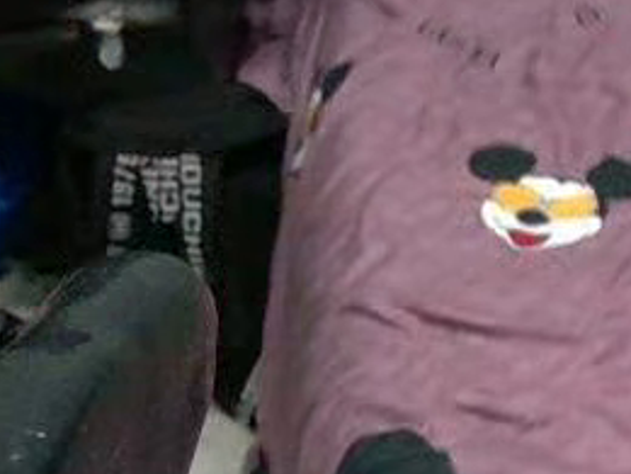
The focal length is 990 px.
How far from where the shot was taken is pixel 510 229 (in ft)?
2.293

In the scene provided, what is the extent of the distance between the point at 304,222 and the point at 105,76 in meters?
0.390

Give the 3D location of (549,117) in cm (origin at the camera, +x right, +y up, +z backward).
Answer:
(19.5, 9.9, -80.8)

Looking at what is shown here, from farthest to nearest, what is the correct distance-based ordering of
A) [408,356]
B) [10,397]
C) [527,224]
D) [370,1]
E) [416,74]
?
1. [370,1]
2. [416,74]
3. [527,224]
4. [408,356]
5. [10,397]

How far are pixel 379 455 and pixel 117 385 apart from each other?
0.493 m

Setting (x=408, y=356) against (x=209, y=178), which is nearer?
(x=408, y=356)

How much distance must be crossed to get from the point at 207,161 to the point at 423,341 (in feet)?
1.652

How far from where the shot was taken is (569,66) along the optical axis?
86.3cm

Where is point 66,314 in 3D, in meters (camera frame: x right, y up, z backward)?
(-0.020, -0.007, -0.086)

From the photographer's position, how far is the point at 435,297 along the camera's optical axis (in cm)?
64.5

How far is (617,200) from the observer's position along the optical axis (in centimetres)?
71.1

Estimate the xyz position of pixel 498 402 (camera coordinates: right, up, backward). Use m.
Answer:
(0.106, -0.096, -0.559)

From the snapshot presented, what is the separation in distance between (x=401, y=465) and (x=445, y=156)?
31.3cm

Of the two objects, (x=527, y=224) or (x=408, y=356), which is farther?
(x=527, y=224)

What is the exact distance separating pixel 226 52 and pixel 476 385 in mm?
720

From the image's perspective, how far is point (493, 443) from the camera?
1.753 feet

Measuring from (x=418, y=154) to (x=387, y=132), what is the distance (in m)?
0.043

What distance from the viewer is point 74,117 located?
1095mm

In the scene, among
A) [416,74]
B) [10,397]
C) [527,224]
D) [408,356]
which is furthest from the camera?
[416,74]

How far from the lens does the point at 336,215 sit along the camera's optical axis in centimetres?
76.4

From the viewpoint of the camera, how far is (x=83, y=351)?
0.258ft

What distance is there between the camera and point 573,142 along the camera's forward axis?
0.777 meters
